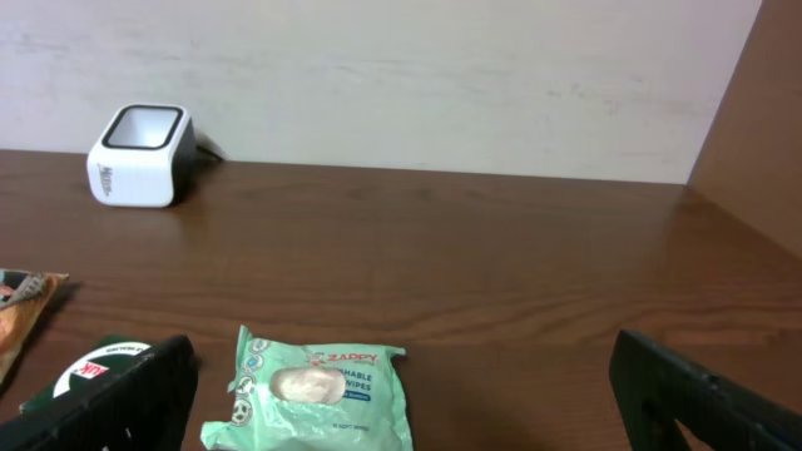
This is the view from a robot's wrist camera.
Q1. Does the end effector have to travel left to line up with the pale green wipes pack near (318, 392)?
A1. Yep

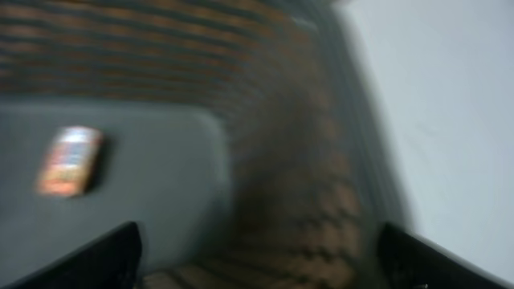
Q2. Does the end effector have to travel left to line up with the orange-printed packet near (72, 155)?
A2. Yep

